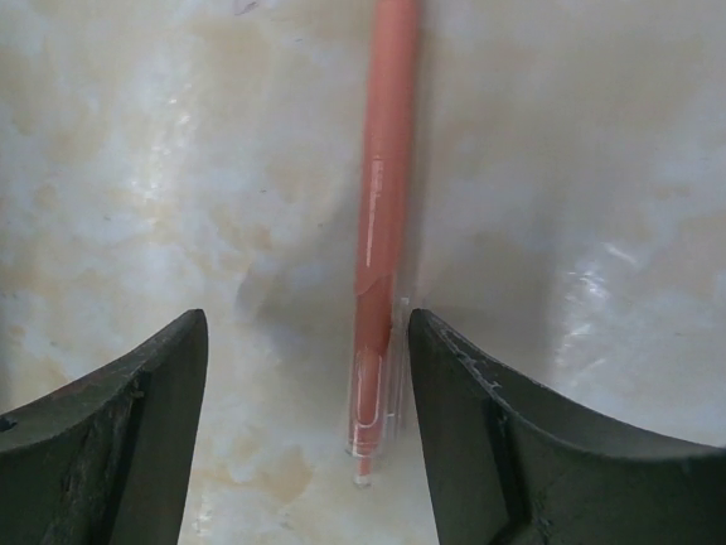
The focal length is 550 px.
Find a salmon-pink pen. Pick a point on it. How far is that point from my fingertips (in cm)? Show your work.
Where the fingertips would meet: pixel (308, 321), depth ≈ 14.9 cm
Salmon-pink pen: pixel (391, 81), depth ≈ 13.9 cm
Ahead = object depth − fingertip depth = 13.9 − 14.9 = -1.0 cm
Right of the fingertips ≈ 2.1 cm
Down from the fingertips ≈ -6.2 cm
Distance = √(ahead² + right² + down²) = √((-1.0)² + 2.1² + (-6.2)²) = 6.6 cm
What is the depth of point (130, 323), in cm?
17.9
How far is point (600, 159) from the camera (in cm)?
13.3
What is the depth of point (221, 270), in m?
0.167
